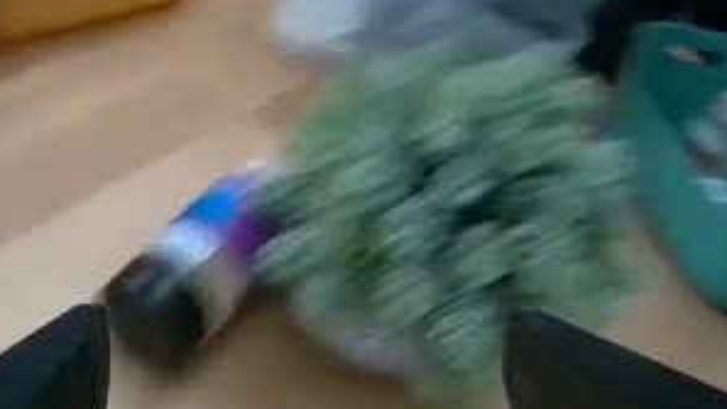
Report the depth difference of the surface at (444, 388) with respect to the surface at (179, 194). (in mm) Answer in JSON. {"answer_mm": -105}
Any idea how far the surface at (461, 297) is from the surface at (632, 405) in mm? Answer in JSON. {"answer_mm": 194}
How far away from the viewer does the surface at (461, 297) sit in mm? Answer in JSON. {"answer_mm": 276}
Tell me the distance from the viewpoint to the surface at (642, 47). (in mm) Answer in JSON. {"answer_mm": 583}
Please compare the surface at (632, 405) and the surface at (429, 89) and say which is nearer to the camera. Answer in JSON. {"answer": "surface at (632, 405)"}
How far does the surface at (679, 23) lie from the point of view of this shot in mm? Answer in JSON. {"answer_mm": 616}
